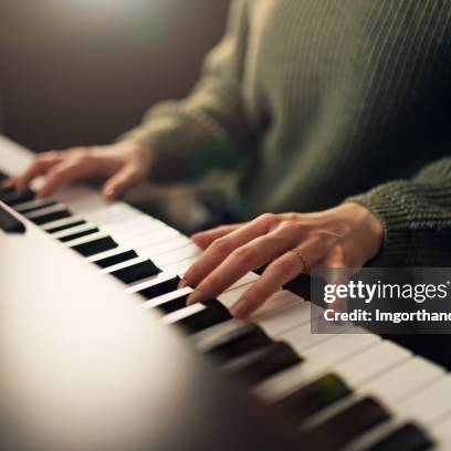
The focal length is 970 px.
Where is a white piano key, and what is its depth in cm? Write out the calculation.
Location: (381, 385)
Endpoints: (304, 428), (425, 359)
Size in pixels = sqrt((425 - 304)**2 + (428 - 359)**2) = 139 px
True size ~ 11.5 cm
Distance = focal length * true size / size in pixels = 970 * 11.5 / 139 = 80.3 cm
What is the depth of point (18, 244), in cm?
90.1
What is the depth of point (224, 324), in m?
0.87
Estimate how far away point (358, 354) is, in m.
0.83
